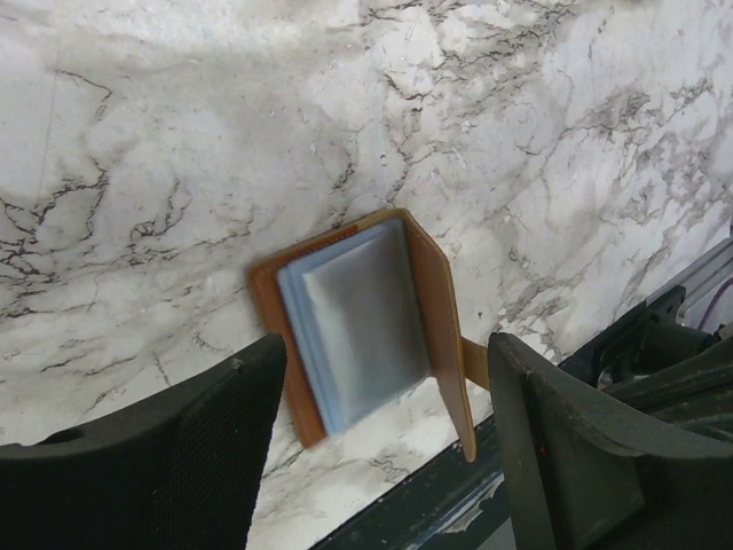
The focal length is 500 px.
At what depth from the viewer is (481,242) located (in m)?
0.310

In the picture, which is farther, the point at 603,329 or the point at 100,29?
the point at 603,329

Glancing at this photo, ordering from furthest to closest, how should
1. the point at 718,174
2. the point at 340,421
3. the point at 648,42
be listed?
the point at 718,174
the point at 648,42
the point at 340,421

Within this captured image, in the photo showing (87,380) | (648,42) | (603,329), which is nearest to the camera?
(87,380)

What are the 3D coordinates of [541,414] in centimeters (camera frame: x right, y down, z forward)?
(3.3, 2.6, 9.0)

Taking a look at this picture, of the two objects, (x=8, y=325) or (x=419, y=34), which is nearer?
(x=8, y=325)

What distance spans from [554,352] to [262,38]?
1.087ft

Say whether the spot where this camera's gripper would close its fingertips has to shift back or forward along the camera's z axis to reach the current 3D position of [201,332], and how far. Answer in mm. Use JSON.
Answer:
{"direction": "forward", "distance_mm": 63}

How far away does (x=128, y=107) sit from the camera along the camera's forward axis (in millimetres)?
175

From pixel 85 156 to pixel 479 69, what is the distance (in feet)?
0.649

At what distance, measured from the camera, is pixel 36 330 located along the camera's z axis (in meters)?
0.176

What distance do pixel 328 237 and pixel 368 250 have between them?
0.066ft

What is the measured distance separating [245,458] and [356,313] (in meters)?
0.136

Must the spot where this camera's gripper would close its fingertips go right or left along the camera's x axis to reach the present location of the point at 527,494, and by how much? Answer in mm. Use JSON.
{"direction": "right", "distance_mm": 28}

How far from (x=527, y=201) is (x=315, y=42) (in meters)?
0.183

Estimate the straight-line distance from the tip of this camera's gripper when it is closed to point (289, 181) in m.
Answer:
0.100

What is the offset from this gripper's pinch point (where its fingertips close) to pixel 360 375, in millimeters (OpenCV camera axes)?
(-9, 31, 108)

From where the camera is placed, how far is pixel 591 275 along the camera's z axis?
0.414 metres

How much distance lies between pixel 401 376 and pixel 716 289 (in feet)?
1.970

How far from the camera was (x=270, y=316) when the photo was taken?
0.742 ft

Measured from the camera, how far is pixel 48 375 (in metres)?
0.182

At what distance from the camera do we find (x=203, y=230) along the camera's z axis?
0.660 feet

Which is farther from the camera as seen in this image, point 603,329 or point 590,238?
point 603,329

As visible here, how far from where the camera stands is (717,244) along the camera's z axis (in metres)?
0.618

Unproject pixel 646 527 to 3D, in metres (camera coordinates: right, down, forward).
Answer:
(0.032, 0.029, 0.054)

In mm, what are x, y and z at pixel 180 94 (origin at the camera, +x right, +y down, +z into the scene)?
(-66, -64, 184)

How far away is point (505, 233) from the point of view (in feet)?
1.056
